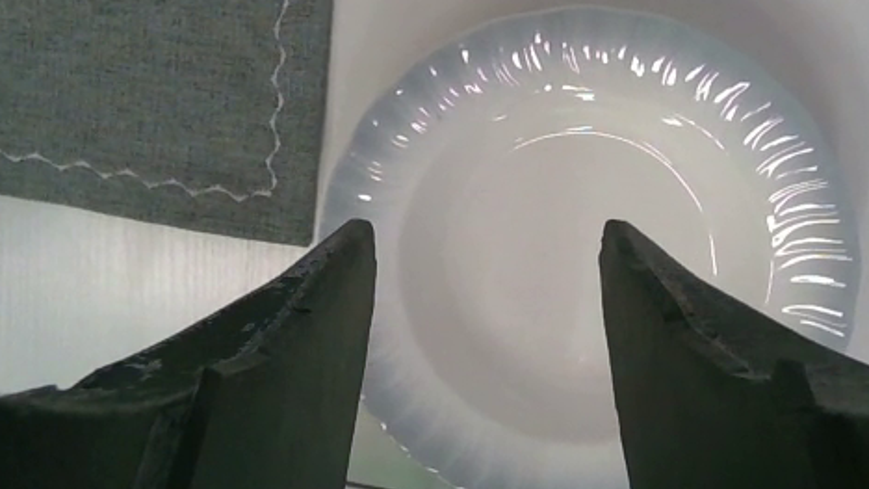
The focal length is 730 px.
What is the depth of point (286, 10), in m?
0.317
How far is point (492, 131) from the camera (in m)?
0.299
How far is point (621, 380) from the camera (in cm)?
12.7
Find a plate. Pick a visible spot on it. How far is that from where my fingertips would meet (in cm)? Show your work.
Where the fingertips would meet: at (485, 234), depth: about 14.9 cm
Plate: at (556, 123), depth: about 30.6 cm
Forward = object depth - fingertip depth = 30.6 - 14.9 = 15.7 cm
Right of the fingertips: about 2.8 cm
Down from the fingertips: about -2.9 cm
Distance = sqrt(forward^2 + right^2 + down^2) = sqrt(15.7^2 + 2.8^2 + (-2.9)^2) = 16.2 cm
